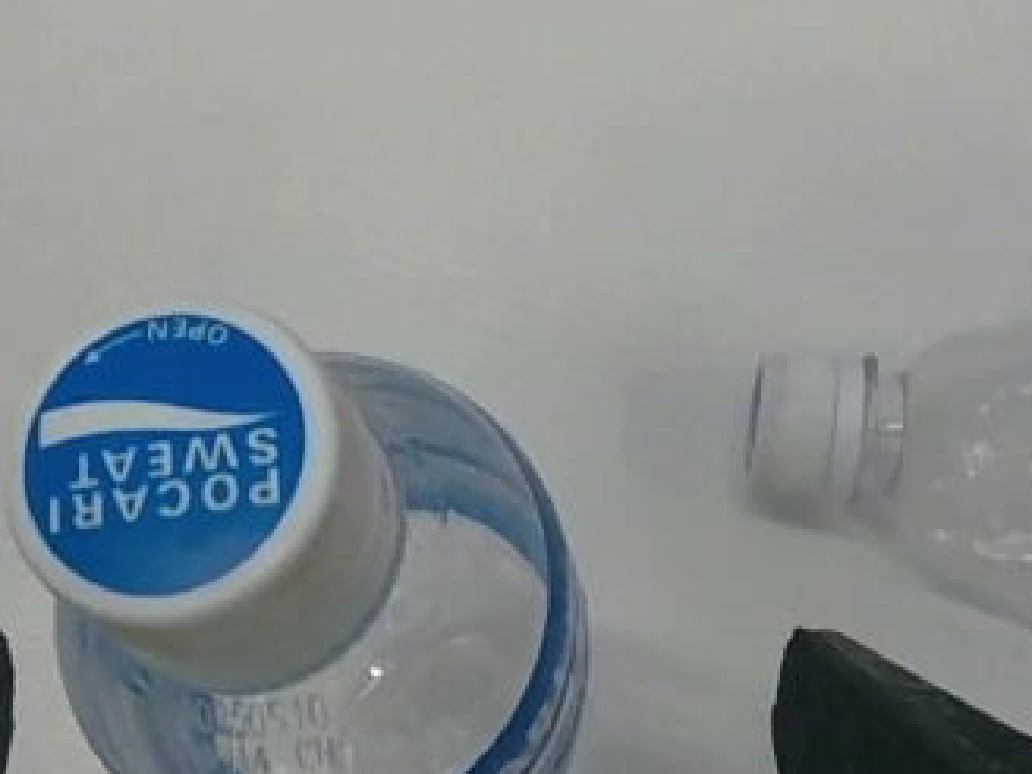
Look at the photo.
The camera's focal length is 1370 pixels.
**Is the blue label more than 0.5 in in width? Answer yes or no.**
Yes.

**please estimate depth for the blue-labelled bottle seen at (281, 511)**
4.3 in.

